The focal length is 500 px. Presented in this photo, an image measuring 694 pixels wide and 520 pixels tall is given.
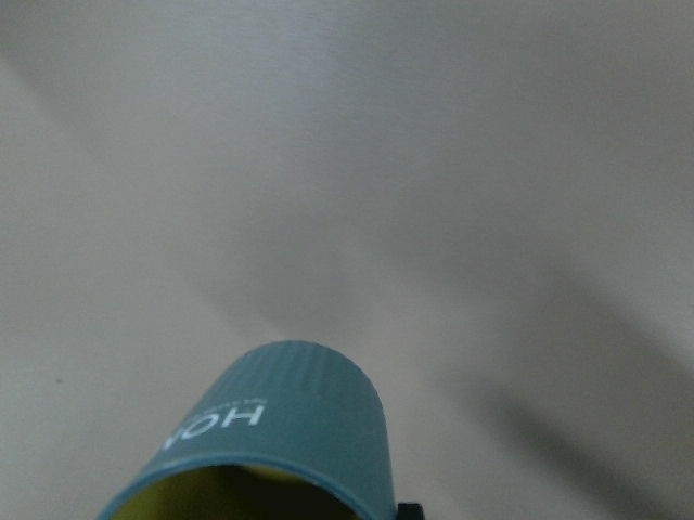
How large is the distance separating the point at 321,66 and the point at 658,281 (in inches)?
9.17

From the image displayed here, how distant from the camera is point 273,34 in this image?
0.330 metres

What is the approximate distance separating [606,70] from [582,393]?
178 mm

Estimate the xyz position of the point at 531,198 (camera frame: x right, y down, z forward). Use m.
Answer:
(0.104, -0.034, 0.284)

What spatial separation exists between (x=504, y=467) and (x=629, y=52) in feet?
0.803

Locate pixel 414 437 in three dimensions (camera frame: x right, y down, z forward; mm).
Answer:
(43, 116, 326)

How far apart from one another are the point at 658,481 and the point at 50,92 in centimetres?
50.6

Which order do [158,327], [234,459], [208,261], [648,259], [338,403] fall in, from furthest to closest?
[158,327]
[208,261]
[648,259]
[338,403]
[234,459]

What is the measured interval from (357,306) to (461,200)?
3.76 inches

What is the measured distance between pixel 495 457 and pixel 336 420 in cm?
21.2

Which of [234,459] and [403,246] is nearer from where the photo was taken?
[234,459]

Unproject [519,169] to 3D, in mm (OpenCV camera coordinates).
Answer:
(97, -51, 285)

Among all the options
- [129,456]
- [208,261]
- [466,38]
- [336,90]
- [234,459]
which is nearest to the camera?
[234,459]

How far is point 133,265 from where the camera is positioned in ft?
1.300

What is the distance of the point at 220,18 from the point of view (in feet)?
1.125

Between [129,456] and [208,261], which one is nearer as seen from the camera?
[208,261]

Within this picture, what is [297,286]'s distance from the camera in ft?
1.133

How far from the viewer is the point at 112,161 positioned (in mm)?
392

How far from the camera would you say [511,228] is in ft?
0.952

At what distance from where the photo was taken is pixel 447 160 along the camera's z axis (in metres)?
0.299

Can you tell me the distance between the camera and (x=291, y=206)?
0.340 meters

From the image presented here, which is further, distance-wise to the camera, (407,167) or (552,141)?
(407,167)

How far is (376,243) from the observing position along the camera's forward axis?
32.1cm
